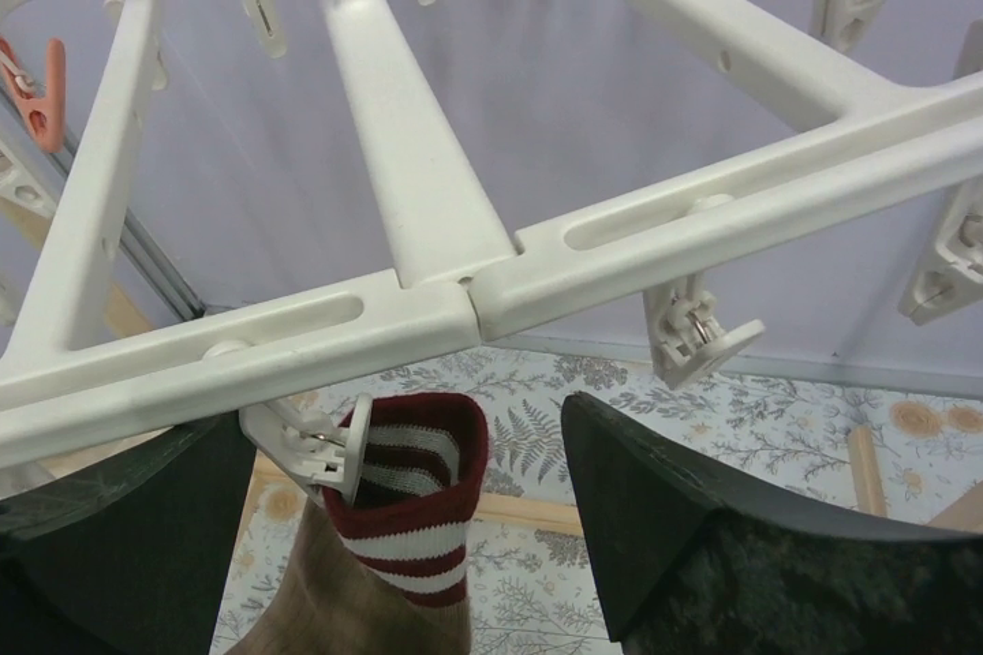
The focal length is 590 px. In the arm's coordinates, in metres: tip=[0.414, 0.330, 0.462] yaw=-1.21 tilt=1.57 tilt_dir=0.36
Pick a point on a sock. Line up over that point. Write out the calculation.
Sock: pixel (328, 613)
Spot straight below the gripper: (409, 406)
Gap right in the image ≈ -0.051 m
Gap up in the image ≈ -0.022 m
Image right, in the arm's axes = (cos(yaw), sin(yaw)) = (cos(-1.21), sin(-1.21)) = (0.353, -0.936)
Image up, in the arm's axes = (-sin(yaw), cos(yaw)) = (0.936, 0.353)
Move = gap right × image right + gap up × image up = -0.051 × (0.353, -0.936) + (-0.022) × (0.936, 0.353) = (-0.039, 0.040) m
New position = tip + move = (0.414, 0.330) + (-0.039, 0.040) = (0.375, 0.370) m
Length of the move = √((-0.039)² + 0.040²) = 0.056 m
Lined up already (within 0.02 m)? 0.056 ≥ 0.02, so no
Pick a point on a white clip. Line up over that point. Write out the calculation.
White clip: pixel (7, 183)
Spot straight below the gripper: (409, 406)
Gap right in the image ≈ -0.178 m
Gap up in the image ≈ 0.134 m
Image right, in the arm's axes = (cos(yaw), sin(yaw)) = (cos(-1.21), sin(-1.21)) = (0.353, -0.936)
Image up, in the arm's axes = (-sin(yaw), cos(yaw)) = (0.936, 0.353)
Move = gap right × image right + gap up × image up = -0.178 × (0.353, -0.936) + 0.134 × (0.936, 0.353) = (0.063, 0.214) m
New position = tip + move = (0.414, 0.330) + (0.063, 0.214) = (0.477, 0.544) m
Length of the move = √(0.063² + 0.214²) = 0.223 m
Lined up already (within 0.02 m)? 0.223 ≥ 0.02, so no
